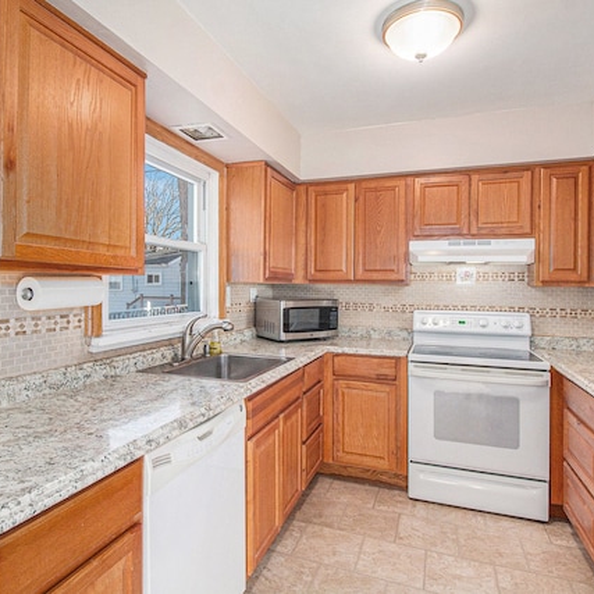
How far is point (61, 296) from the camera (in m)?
1.40
